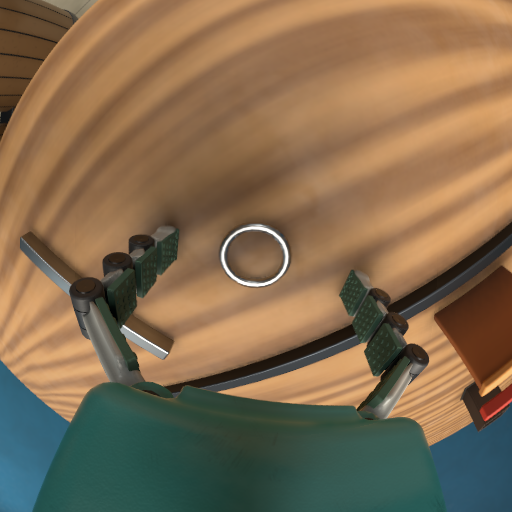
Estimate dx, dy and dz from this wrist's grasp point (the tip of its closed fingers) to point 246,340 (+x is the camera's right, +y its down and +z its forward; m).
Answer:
(-0.013, 0.065, 0.032)

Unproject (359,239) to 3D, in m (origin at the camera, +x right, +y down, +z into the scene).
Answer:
(0.067, -0.011, 0.138)

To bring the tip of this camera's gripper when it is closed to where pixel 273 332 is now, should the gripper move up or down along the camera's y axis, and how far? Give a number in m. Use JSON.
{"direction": "down", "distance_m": 0.056}

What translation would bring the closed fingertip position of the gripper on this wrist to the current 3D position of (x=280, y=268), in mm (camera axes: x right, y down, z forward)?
(10, 3, -5)

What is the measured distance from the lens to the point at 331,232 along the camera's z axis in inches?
5.40

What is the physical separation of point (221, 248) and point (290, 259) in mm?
43

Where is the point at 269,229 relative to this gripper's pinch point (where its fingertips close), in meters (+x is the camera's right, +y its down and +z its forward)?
(0.003, -0.020, -0.017)

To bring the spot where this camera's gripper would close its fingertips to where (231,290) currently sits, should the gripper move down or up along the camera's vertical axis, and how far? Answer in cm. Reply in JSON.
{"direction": "down", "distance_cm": 1.9}

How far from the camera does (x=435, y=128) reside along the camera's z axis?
101 millimetres

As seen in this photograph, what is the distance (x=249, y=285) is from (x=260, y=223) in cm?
4.2

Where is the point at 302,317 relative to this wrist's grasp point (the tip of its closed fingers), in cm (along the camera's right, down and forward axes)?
(3.0, 4.2, 1.9)

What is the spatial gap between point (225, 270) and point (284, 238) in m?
0.04

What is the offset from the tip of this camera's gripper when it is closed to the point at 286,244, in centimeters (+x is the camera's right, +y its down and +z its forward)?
(1.3, -1.2, -1.3)

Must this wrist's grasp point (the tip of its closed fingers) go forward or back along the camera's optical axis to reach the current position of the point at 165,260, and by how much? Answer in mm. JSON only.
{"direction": "back", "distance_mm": 20}

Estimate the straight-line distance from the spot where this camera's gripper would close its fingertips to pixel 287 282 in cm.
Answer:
2.1

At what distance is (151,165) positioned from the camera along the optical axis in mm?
123

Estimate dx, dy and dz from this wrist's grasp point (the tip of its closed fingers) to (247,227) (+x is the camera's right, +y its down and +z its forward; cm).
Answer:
(-1.0, -2.1, -1.7)

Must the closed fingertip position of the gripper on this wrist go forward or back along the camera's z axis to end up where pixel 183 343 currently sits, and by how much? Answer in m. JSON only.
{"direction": "forward", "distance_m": 0.039}

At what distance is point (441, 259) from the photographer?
0.14m

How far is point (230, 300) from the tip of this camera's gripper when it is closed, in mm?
39
